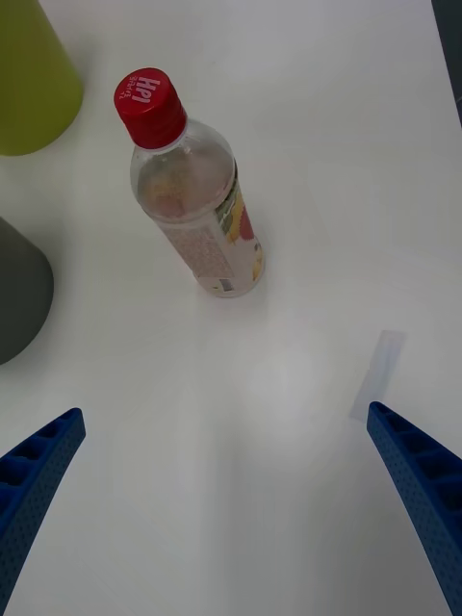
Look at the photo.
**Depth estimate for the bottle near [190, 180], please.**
~21.4cm

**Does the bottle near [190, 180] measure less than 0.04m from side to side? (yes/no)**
no

